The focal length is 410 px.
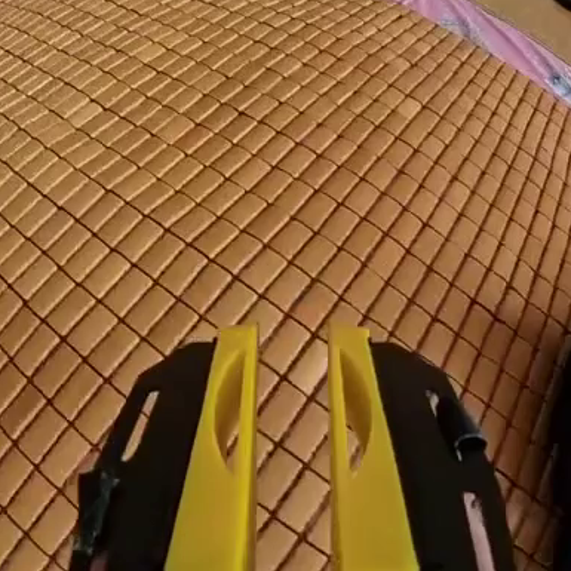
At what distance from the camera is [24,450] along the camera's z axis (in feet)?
0.87

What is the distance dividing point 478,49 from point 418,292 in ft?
1.71

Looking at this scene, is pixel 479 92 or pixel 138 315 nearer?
pixel 138 315

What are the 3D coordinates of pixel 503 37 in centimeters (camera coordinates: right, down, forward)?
(40.8, -48.2, 65.7)

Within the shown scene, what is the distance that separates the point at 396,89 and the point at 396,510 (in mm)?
551

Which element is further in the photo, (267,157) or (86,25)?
(86,25)

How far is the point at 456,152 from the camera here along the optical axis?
0.47m

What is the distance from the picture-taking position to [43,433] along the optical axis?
0.896 feet

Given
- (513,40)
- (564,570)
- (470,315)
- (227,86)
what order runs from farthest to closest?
(513,40) → (227,86) → (470,315) → (564,570)

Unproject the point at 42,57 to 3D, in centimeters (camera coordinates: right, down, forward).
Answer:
(-33.3, -32.0, 47.5)

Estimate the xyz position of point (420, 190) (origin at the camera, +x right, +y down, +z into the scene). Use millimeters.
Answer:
(144, -104, 431)

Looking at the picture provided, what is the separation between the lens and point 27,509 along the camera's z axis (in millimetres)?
247

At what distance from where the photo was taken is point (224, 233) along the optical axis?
0.37 meters

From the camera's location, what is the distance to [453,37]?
614 millimetres

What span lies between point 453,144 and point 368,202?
16.5cm

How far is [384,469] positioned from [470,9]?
0.93 metres

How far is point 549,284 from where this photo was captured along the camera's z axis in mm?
399

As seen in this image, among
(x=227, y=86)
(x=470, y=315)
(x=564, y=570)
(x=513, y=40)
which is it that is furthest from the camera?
(x=513, y=40)

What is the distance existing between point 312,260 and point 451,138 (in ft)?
0.88

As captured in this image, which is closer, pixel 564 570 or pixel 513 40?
pixel 564 570

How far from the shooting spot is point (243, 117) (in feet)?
1.48

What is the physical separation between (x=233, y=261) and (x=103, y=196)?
149 mm

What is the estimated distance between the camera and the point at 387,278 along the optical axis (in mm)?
374
